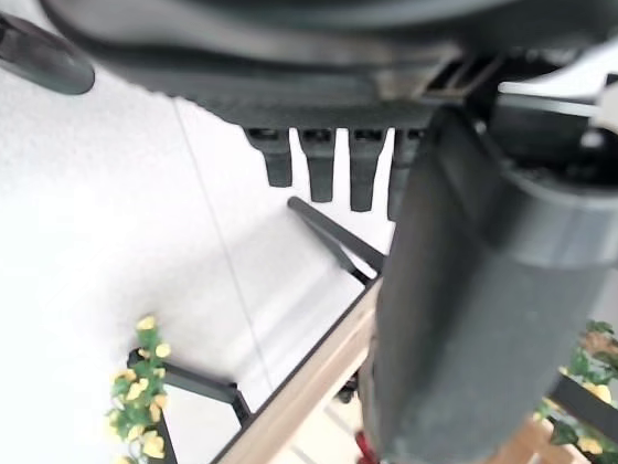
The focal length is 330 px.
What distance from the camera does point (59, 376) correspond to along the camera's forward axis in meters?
0.615

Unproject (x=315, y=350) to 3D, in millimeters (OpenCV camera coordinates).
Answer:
(9, 164, 460)

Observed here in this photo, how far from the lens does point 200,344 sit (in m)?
0.752

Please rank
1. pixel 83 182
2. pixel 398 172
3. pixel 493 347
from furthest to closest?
pixel 83 182, pixel 398 172, pixel 493 347

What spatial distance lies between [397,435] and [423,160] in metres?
0.063

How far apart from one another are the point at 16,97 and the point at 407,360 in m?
0.602

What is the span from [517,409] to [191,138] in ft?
2.017

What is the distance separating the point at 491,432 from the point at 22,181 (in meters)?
0.628

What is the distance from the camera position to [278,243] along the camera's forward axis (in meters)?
0.771

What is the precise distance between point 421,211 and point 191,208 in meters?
0.624

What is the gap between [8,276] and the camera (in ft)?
1.747

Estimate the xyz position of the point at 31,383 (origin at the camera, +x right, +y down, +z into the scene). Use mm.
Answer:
(-466, 256, 597)

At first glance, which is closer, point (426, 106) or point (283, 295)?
point (426, 106)

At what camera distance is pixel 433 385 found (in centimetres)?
6.5

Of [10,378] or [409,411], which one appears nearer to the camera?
[409,411]

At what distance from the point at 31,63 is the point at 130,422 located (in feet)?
1.670

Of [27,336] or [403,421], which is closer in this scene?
[403,421]

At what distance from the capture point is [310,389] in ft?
1.342

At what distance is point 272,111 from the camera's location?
84 millimetres

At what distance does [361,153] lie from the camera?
12.1 centimetres

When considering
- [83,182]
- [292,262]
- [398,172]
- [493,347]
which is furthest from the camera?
[292,262]

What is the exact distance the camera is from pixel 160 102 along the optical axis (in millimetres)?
551

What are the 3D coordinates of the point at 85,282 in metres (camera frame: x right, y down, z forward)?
(-0.370, 0.083, 0.589)
